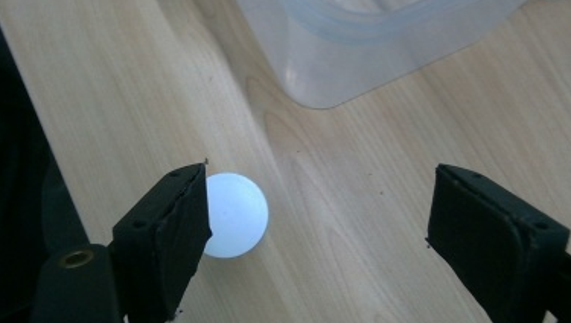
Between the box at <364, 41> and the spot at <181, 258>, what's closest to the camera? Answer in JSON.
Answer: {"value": "spot at <181, 258>"}
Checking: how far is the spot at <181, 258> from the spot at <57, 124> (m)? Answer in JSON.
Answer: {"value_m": 0.192}
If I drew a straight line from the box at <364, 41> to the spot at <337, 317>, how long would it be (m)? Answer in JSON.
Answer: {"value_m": 0.158}
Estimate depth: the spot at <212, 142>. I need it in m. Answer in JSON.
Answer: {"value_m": 0.220}
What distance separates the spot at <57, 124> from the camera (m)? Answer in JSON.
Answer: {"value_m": 0.218}
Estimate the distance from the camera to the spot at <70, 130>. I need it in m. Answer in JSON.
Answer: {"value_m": 0.217}
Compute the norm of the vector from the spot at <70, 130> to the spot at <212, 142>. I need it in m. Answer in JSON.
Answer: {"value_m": 0.092}
